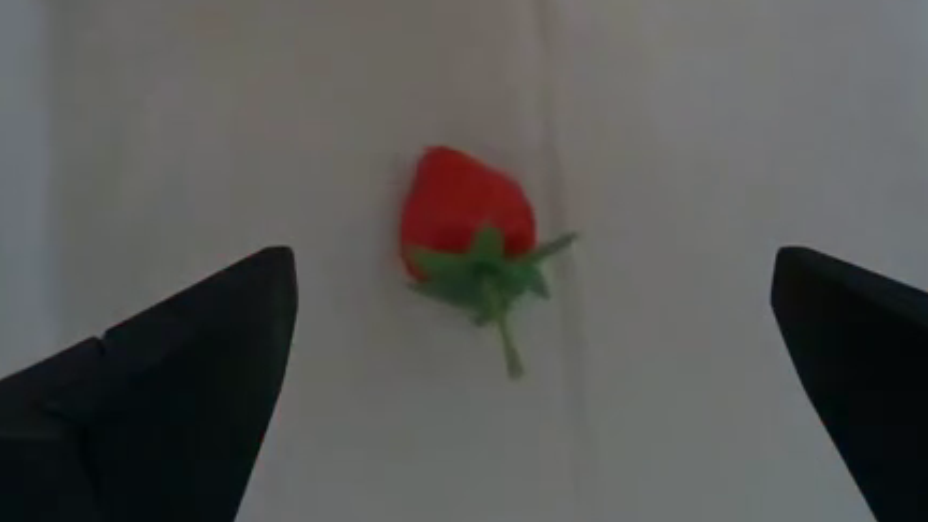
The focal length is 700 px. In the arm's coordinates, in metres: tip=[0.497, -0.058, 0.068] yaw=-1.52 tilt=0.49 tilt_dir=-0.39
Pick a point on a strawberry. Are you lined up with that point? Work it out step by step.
Strawberry: at (469, 228)
Going straight down, the gripper lands at: (483, 270)
Gap right in the picture ≈ -0.003 m
Gap up in the picture ≈ 0.009 m
Picture right, in the arm's axes = (cos(yaw), sin(yaw)) = (cos(-1.52), sin(-1.52)) = (0.051, -0.999)
Picture up, in the arm's axes = (-sin(yaw), cos(yaw)) = (0.999, 0.051)
Move = gap right × picture right + gap up × picture up = -0.003 × (0.051, -0.999) + 0.009 × (0.999, 0.051) = (0.009, 0.003) m
New position = tip + move = (0.497, -0.058) + (0.009, 0.003) = (0.506, -0.055) m
Length of the move = √(0.009² + 0.003²) = 0.009 m
Lined up (within 0.02 m)? 0.009 < 0.02, so yes
